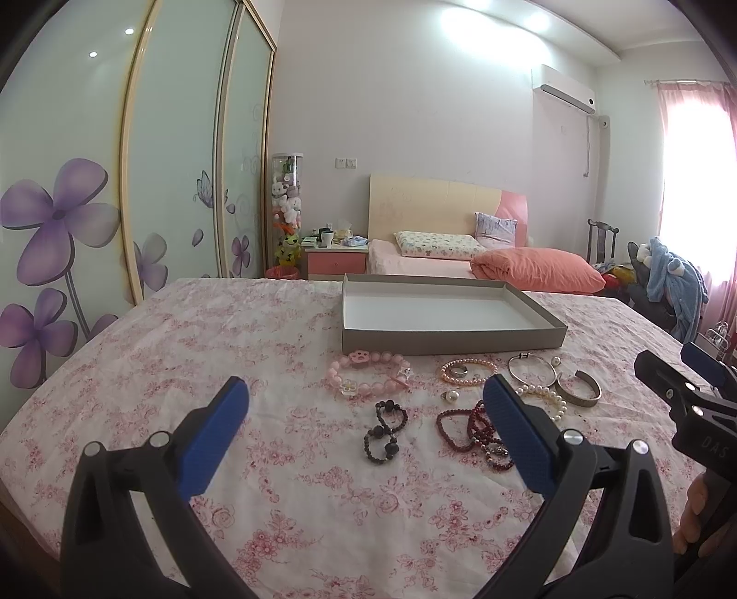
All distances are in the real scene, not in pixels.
* **range point <310, 366> to point <510, 303>:** 38.8 cm
* **point <510, 303> vs point <378, 141> nearer:** point <510, 303>
* **point <300, 422> vs point <466, 308> nearer:** point <300, 422>
* **spatial distance point <378, 141> to point <502, 319>:** 210.3 cm
* **point <310, 366> z distance from camera:** 30.1 cm
* **point <502, 319> range from camera:** 42.7 cm
* **point <477, 420> z-depth:** 22.9 cm
